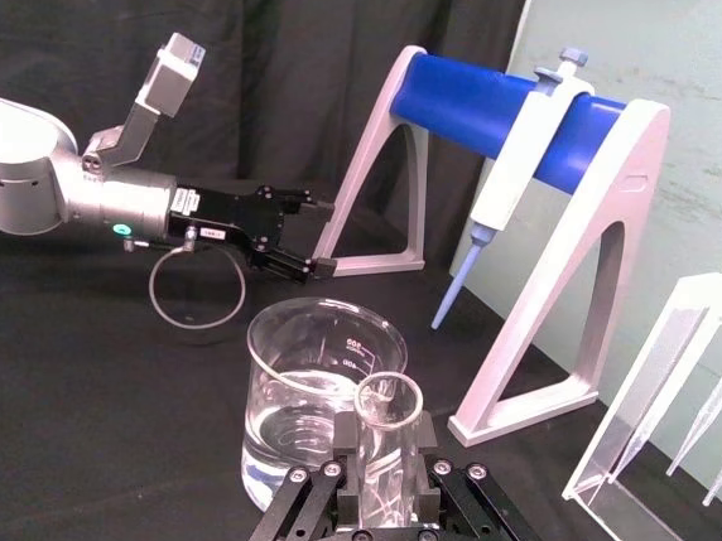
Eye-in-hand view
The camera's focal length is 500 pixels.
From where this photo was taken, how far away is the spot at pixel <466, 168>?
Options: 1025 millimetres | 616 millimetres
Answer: 1025 millimetres
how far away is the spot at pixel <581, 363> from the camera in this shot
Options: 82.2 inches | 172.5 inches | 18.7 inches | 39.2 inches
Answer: 18.7 inches
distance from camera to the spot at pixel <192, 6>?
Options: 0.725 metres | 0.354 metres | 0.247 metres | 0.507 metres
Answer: 0.725 metres
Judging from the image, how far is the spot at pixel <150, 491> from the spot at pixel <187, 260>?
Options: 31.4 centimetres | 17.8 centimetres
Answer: 31.4 centimetres
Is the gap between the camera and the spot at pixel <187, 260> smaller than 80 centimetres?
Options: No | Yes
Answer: Yes
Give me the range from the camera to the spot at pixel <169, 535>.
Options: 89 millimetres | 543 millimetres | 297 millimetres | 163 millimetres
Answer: 297 millimetres
